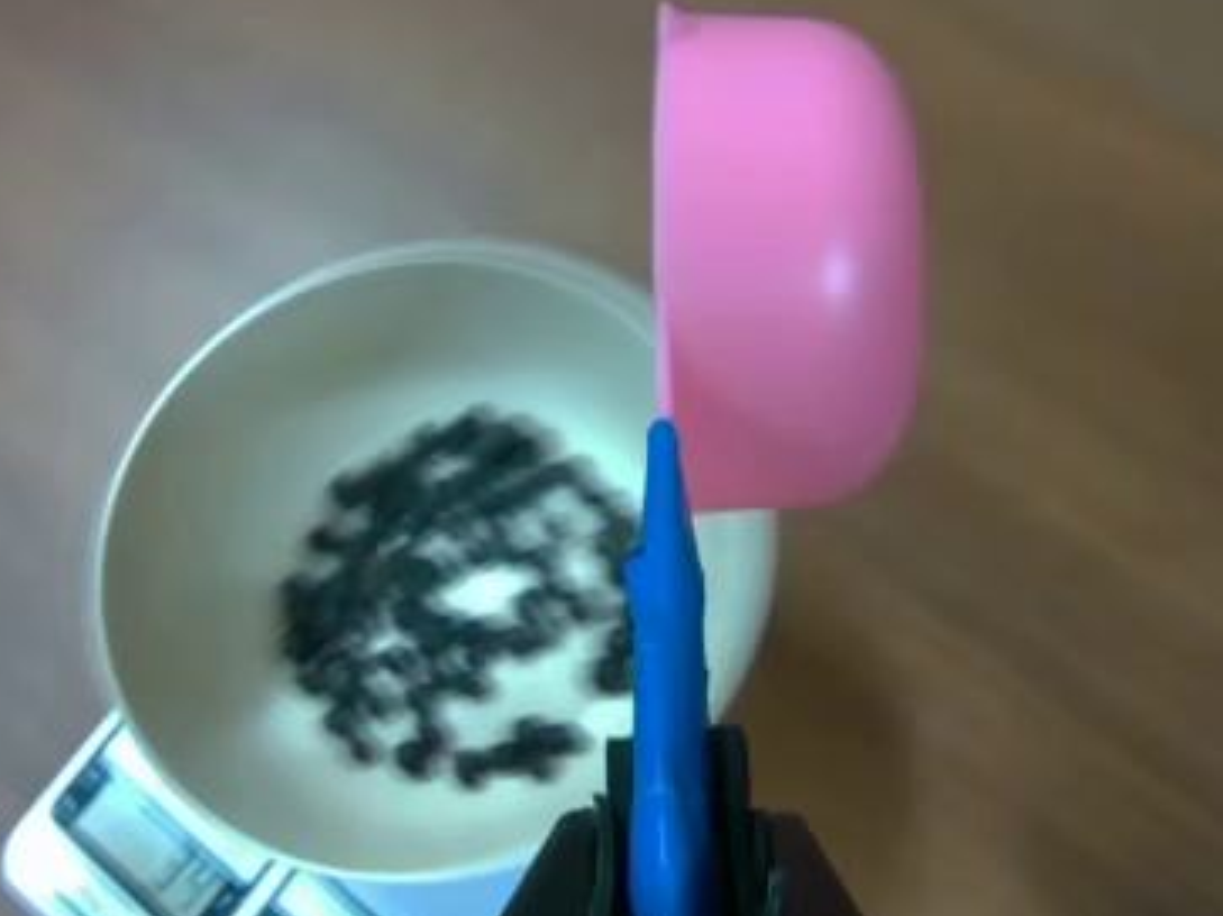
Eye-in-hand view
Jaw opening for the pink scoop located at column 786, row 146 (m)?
approx. 0.033 m

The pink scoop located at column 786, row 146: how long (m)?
approx. 0.064 m

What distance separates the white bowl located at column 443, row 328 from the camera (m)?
approx. 0.322 m

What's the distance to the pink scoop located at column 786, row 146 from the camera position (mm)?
approx. 132 mm

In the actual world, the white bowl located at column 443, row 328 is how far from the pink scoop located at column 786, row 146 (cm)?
approx. 20.7 cm

